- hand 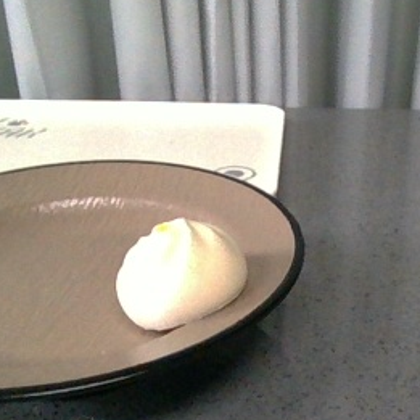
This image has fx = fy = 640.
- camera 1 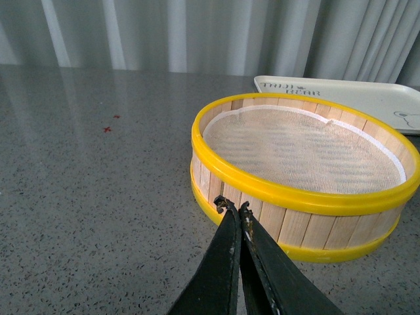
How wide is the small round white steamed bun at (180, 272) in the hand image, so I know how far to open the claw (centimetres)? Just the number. 5.7
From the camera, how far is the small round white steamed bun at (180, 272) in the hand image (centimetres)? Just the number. 25.8
